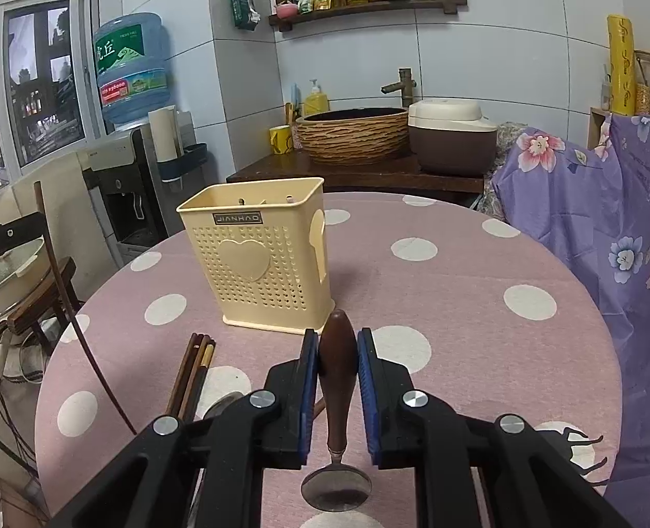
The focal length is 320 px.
How far would I have to move to get from the point at (390, 434) to the point at (74, 294) in a straight line, in inches?
Approx. 33.4 inches.

Please estimate how far the point at (276, 93) lies from the point at (454, 234). Give it in inches.
Approx. 41.9 inches.

What is the distance between the camera and the point at (276, 93), in inches?
Approx. 47.3 inches.

distance from the point at (124, 366) to the point at (206, 389), in inches?
Approx. 5.2 inches.

The point at (492, 381) vs the point at (206, 389), which is nearer the lens?
The point at (492, 381).

From where this photo was taken, how far away is the point at (74, 294), in inches?
Approx. 24.1 inches.

Need the closer of the point at (390, 434) and the point at (454, 234) to the camera.
The point at (390, 434).

The point at (124, 366) closer than 20 inches to the lens?
Yes.

